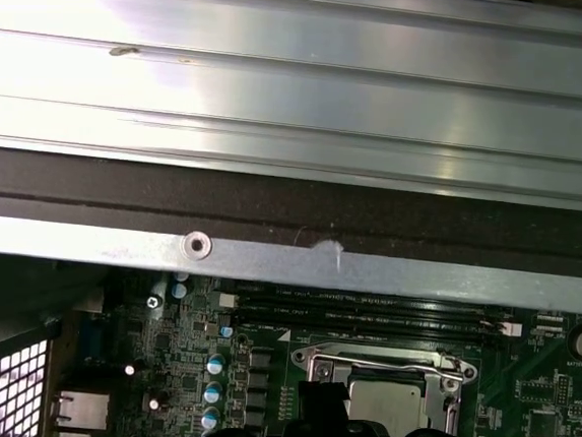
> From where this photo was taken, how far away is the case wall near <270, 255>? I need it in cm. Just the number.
7.1
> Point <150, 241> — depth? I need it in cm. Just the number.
7.0
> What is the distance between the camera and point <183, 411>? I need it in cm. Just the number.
21.3
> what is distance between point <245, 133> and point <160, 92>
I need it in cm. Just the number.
5.7
